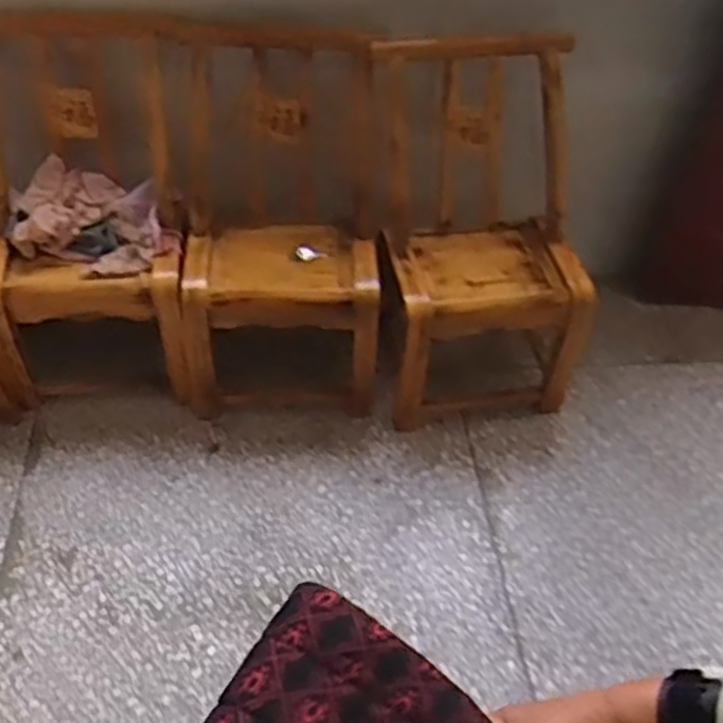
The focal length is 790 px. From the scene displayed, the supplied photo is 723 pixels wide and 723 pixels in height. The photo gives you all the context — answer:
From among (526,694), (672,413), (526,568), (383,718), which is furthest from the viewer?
(672,413)

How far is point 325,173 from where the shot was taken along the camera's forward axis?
162.0 cm

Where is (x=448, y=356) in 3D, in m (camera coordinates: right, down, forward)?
(0.221, -0.014, 2.032)

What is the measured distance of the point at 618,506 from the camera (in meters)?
1.649

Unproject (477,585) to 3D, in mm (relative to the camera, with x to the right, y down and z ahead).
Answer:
(220, 428, 1523)

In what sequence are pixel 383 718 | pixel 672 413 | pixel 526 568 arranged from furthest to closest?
pixel 672 413, pixel 526 568, pixel 383 718

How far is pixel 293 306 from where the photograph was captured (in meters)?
1.557

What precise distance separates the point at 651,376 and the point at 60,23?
4.923 feet

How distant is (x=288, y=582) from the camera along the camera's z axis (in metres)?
1.511

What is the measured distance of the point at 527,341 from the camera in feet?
6.258

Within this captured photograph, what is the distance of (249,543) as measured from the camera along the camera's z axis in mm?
1563

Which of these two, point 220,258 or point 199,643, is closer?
point 199,643

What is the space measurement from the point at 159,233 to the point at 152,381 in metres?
0.378

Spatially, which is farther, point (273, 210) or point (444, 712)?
point (273, 210)

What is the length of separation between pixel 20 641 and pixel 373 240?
100.5 centimetres

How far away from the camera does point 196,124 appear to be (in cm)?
156.2

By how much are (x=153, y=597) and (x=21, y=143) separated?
919 millimetres

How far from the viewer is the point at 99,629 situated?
142.4 centimetres

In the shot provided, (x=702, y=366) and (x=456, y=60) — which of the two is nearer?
(x=456, y=60)

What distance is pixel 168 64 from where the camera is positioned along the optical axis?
1515 millimetres

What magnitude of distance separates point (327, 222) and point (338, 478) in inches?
21.20

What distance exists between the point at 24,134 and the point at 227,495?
0.828 metres

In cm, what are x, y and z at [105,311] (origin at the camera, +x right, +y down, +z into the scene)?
(-50.4, -9.8, 154.1)
